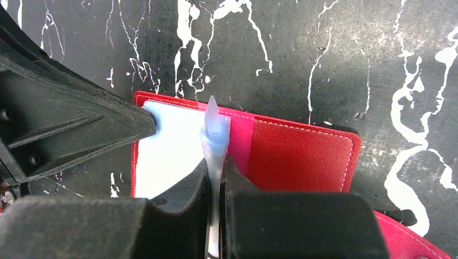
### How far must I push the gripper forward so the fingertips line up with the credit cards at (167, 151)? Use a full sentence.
For the fingertips to be even with the credit cards at (167, 151), the arm must advance 0.020 m.

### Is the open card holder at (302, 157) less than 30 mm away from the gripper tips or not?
No.

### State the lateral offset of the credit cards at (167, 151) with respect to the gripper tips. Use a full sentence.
With respect to the gripper tips, the lateral displacement of the credit cards at (167, 151) is 0.038 m to the left.

